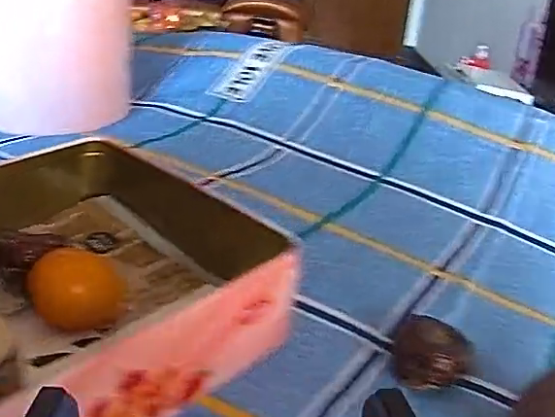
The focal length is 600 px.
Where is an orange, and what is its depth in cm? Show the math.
Pixel: (77, 288)
Endpoints: (31, 300), (122, 277)
Size in the image = √((122 − 31)² + (300 − 277)²) = 94 px
Physical size ≈ 4.0 cm
Distance = focal length × physical size / size in the image = 600 × 4.0 / 94 = 25.5 cm
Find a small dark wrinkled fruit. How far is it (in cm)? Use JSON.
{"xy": [433, 354], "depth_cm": 23.1}
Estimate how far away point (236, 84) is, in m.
0.499
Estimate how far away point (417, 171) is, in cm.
40.6
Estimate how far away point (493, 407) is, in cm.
23.0
